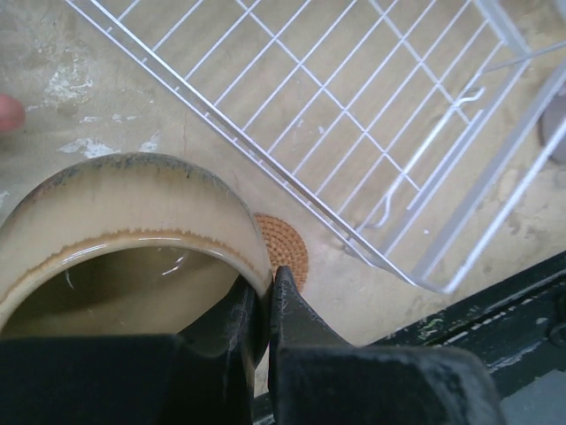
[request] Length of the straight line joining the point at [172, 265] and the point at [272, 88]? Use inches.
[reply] 8.1 in
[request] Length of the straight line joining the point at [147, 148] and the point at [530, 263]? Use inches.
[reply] 18.6 in
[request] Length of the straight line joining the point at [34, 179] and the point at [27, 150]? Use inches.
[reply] 0.8 in
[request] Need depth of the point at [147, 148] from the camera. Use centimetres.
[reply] 27.8 cm
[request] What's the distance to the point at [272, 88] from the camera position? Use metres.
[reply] 0.306 m
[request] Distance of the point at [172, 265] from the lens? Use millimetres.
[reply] 158 mm
